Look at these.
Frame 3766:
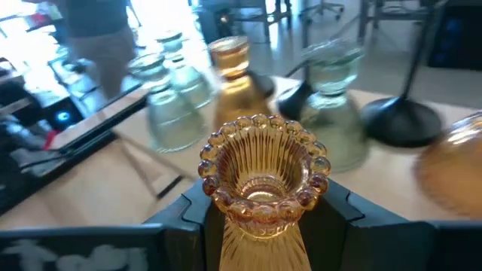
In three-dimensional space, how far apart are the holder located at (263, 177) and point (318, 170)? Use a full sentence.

From the holder located at (263, 177) to point (318, 170) it is 26 mm.

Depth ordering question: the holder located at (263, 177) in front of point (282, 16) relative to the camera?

yes

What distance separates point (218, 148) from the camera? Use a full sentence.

Point (218, 148) lies at roughly 85 mm from the camera.

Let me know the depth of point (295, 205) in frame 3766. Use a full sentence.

The image puts point (295, 205) in frame 3766 at a depth of 71 mm.

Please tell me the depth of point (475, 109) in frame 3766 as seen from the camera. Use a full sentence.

The scene depth at point (475, 109) in frame 3766 is 227 mm.

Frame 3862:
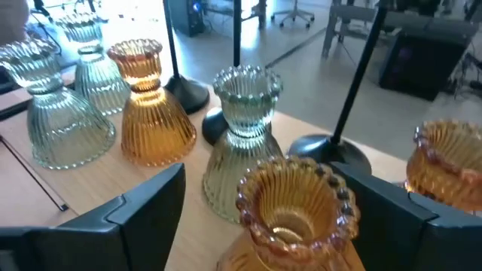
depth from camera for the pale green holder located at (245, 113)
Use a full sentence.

The estimated depth of the pale green holder located at (245, 113) from the camera is 133 mm.

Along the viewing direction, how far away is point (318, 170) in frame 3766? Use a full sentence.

The range from the camera to point (318, 170) in frame 3766 is 77 mm.

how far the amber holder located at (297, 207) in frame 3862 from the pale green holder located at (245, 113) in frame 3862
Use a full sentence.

The amber holder located at (297, 207) in frame 3862 and the pale green holder located at (245, 113) in frame 3862 are 58 mm apart.

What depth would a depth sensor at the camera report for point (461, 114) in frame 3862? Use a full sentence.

Point (461, 114) in frame 3862 is at a depth of 1941 mm.

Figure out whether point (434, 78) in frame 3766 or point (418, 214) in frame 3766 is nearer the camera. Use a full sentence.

For point (418, 214) in frame 3766 versus point (434, 78) in frame 3766, closer to the camera is point (418, 214) in frame 3766.

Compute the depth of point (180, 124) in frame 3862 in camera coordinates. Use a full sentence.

The image puts point (180, 124) in frame 3862 at a depth of 215 mm.

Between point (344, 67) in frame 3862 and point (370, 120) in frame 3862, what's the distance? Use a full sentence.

The estimated distance from point (370, 120) in frame 3862 to point (344, 67) in frame 3862 is 924 mm.

